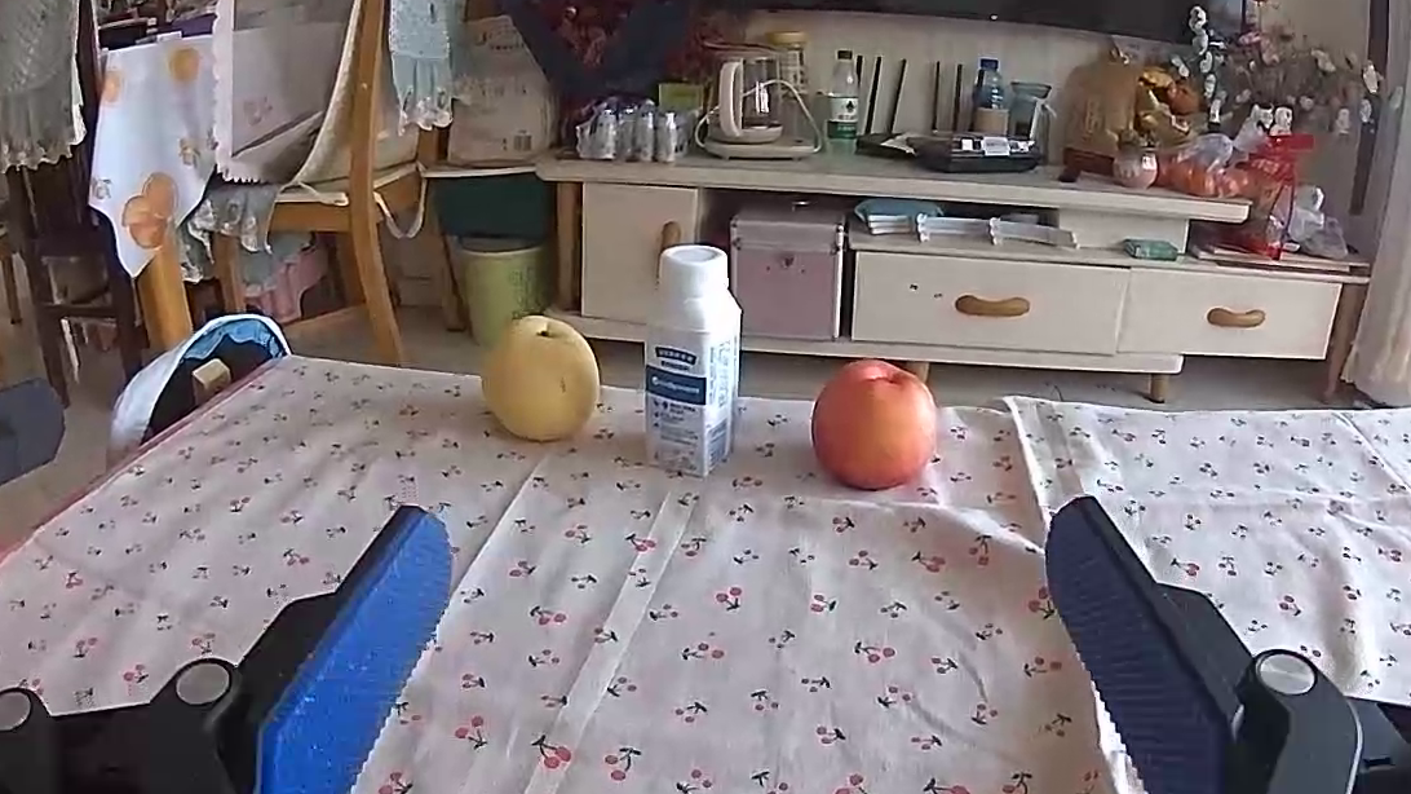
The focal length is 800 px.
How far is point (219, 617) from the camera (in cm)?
31.4
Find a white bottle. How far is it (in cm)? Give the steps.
Position in the image: (695, 362)
Edges: (686, 473), (698, 244)
Apparent span = sqrt((698 - 686)^2 + (473 - 244)^2) = 229 px
Actual span: about 14.2 cm
Depth = focal length * actual span / apparent span = 800 * 14.2 / 229 = 49.6 cm
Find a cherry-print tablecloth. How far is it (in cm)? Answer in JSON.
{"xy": [751, 735], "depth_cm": 29.0}
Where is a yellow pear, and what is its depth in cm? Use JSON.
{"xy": [540, 379], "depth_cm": 49.8}
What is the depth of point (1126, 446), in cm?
50.6
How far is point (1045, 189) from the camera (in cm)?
147.2
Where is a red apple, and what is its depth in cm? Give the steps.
Position in the image: (874, 424)
Edges: (812, 424), (937, 424)
Apparent span = 937 - 812 = 125 px
Actual span: about 7.6 cm
Depth = focal length * actual span / apparent span = 800 * 7.6 / 125 = 48.6 cm
